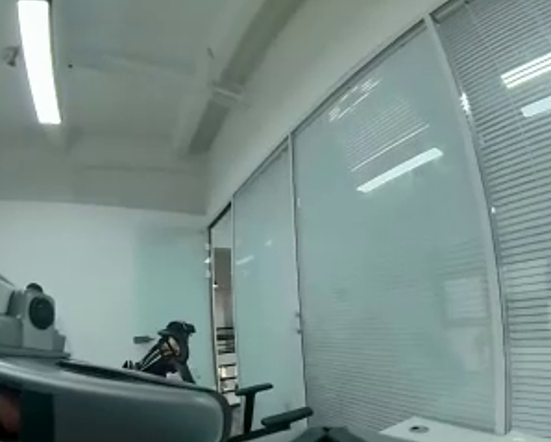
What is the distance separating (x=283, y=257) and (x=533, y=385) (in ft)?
4.744

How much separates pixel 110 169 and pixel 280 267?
278.4 cm

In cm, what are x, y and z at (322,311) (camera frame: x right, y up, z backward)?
(22.9, -45.1, -133.1)

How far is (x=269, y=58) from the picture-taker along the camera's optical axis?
2.476m

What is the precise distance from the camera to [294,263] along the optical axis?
63.89 inches

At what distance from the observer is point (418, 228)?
92.5 cm

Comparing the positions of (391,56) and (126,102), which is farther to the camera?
(126,102)

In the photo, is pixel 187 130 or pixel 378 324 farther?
pixel 187 130

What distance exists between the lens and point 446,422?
0.644 metres

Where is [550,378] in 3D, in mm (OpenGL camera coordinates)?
(703, -381, -428)

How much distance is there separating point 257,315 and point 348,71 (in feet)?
5.458

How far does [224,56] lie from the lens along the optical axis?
2.427m

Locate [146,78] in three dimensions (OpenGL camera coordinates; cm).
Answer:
(-130.9, 144.6, -275.0)

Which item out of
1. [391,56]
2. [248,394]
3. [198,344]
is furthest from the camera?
[198,344]

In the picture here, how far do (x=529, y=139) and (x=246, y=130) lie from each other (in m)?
2.319

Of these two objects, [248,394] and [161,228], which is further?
[161,228]

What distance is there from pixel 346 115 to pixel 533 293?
1187mm

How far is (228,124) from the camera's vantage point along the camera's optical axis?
3204 mm

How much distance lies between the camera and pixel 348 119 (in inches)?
54.93

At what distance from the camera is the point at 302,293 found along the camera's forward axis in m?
1.513

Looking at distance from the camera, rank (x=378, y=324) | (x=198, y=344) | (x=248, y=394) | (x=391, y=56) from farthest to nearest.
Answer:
(x=198, y=344)
(x=248, y=394)
(x=391, y=56)
(x=378, y=324)

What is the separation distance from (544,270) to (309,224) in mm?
1153

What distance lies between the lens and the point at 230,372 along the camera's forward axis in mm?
2804
